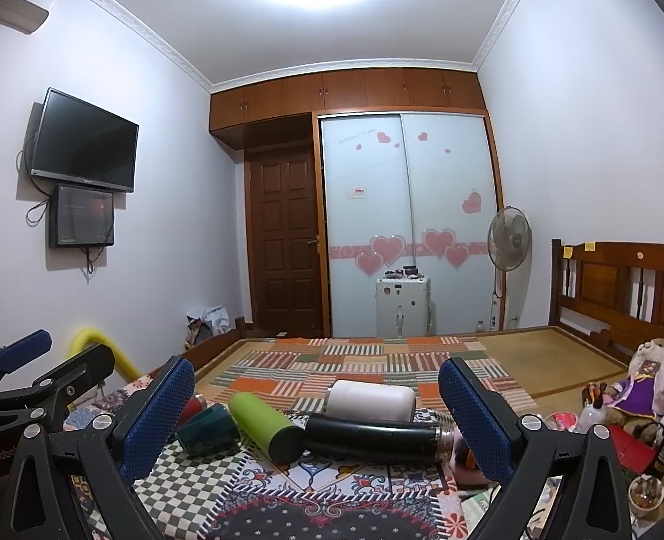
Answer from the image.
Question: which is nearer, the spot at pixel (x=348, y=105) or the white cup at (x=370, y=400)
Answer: white cup at (x=370, y=400)

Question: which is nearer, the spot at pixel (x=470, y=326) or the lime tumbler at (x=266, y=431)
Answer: lime tumbler at (x=266, y=431)

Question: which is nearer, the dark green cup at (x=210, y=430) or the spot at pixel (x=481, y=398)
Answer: spot at pixel (x=481, y=398)

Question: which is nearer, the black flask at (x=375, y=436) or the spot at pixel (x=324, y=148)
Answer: black flask at (x=375, y=436)

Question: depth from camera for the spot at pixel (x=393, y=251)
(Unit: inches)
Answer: 90.1

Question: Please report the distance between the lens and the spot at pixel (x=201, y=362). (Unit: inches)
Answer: 44.9

